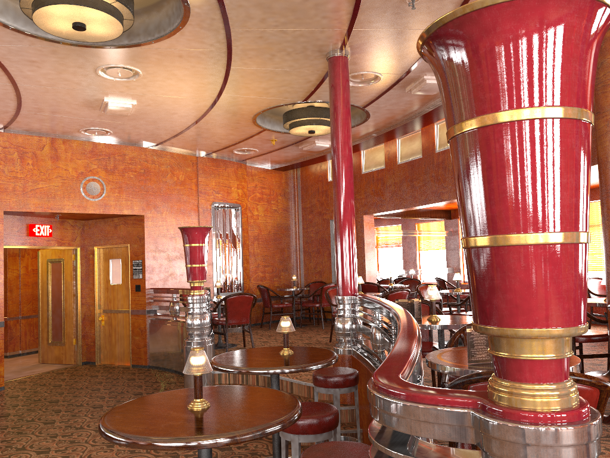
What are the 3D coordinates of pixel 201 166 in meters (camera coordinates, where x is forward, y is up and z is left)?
(9.47, 1.25, 1.85)

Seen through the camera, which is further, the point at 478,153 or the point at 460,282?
the point at 460,282

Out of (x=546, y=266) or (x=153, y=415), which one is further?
(x=153, y=415)

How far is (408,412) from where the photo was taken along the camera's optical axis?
3.75 ft

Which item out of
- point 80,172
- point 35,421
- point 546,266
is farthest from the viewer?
point 80,172

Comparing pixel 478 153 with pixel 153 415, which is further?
pixel 153 415

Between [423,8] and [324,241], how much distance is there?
22.6ft

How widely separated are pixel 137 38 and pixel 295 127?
287cm

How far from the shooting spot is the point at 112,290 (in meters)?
8.89

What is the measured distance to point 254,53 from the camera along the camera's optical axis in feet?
16.7

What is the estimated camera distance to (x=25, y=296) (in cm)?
1026

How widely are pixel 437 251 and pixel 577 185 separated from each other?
35.1ft

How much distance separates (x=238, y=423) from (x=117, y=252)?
24.4 feet

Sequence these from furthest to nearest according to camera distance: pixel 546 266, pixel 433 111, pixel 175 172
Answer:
pixel 175 172
pixel 433 111
pixel 546 266

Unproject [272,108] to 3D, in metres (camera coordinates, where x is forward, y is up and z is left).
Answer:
(6.88, 1.66, 0.42)

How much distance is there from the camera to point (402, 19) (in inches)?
177

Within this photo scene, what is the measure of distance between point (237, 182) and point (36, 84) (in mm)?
4675

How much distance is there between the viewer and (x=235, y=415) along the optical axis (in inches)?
84.0

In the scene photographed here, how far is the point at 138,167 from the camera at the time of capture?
335 inches

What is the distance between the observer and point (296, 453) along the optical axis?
110 inches

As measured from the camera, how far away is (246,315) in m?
7.15

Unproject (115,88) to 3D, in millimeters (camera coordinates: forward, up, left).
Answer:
(5936, 1659, 2126)

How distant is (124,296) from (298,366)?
6.36m
